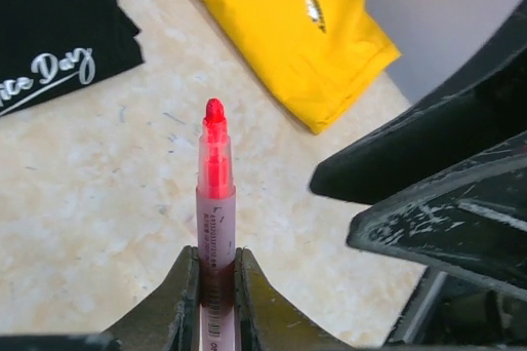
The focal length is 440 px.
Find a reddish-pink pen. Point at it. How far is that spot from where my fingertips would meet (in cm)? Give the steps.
Where the fingertips would meet: pixel (218, 260), depth ≈ 14.9 cm
Reddish-pink pen: pixel (215, 187), depth ≈ 11.5 cm
Forward = object depth - fingertip depth = 11.5 - 14.9 = -3.4 cm
Right of the fingertips ≈ -0.1 cm
Down from the fingertips ≈ -2.3 cm
Distance = √(forward² + right² + down²) = √((-3.4)² + (-0.1)² + (-2.3)²) = 4.1 cm
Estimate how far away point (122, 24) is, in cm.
43.8
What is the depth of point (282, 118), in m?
0.532
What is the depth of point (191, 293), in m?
0.104
